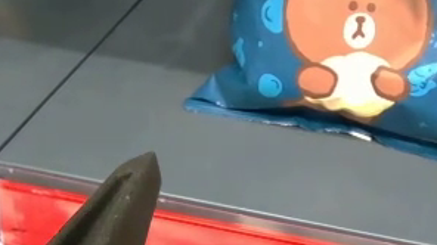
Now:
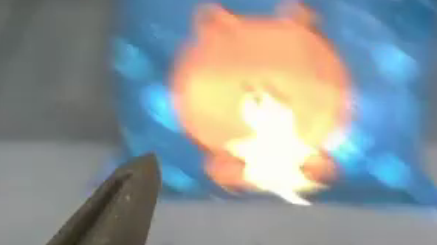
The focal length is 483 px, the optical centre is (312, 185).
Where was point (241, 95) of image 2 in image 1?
[347, 14]
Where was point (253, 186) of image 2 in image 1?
[335, 102]
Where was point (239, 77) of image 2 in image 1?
out of view
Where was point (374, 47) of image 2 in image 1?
out of view
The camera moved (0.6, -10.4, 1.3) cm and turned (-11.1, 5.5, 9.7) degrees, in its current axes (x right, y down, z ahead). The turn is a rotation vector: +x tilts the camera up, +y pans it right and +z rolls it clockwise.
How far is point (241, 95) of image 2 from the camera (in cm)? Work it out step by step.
Same point in image 1: (347, 14)
Lens distortion: small
Without the rotation = (347, 14) rotated by (11.1, -5.5, -9.7) degrees = (261, -100)
Parallax in y = -100 − 95 = -195 px
Pixels from centre = -100 − 185 = -285 px
Depth = (focal length × move down − pixels from centre × move ahead) / parallax = (483 × (-10.4) − (-285) × 1.3) / (-195) = (-5023.2 − (-370.5)) / (-195) = -4652.7 / (-195) = 23.9 cm
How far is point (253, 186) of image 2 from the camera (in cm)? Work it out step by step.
Same point in image 1: (335, 102)
Lens distortion: small
Without the rotation = (335, 102) rotated by (11.1, -5.5, -9.7) degrees = (265, 2)
Parallax in y = 2 − 186 = -184 px
Pixels from centre = 2 − 185 = -183 px
Depth = (focal length × move down − pixels from centre × move ahead) / parallax = (483 × (-10.4) − (-183) × 1.3) / (-184) = (-5023.2 − (-237.9)) / (-184) = -4785.3 / (-184) = 26.0 cm
